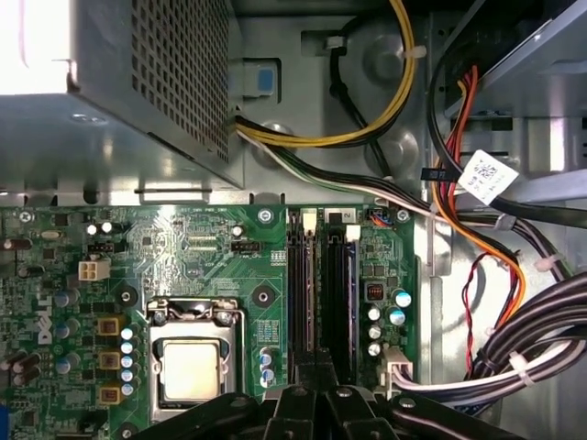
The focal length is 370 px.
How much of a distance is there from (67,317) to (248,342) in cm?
10.1

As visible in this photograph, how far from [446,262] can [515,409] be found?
0.095m

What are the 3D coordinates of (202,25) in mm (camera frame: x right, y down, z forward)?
(-31, -69, 125)

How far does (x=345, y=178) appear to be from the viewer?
0.192 metres

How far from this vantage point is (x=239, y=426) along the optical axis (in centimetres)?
9.7

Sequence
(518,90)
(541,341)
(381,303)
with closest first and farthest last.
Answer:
(541,341), (518,90), (381,303)

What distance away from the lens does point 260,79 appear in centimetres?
20.5

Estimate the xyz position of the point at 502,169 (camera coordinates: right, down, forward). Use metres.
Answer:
(0.061, -0.016, 0.105)

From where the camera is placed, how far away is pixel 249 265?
0.195 metres

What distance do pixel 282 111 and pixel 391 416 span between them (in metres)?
0.160

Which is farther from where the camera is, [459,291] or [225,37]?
[459,291]

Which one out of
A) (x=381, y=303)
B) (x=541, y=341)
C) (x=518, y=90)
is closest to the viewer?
(x=541, y=341)

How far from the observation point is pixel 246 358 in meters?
0.193

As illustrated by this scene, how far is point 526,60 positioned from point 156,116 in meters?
0.128

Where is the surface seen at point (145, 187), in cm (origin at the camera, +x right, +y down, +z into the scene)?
(-7.8, -1.9, 19.3)

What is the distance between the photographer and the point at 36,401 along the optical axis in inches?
7.80

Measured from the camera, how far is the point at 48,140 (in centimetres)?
8.4

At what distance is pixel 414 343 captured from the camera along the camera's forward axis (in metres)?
0.193

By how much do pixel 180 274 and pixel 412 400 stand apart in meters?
0.135

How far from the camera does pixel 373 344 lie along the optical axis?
0.595 ft

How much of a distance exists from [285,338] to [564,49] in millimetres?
164

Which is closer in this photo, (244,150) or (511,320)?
(511,320)

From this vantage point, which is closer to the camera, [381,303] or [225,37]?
[225,37]
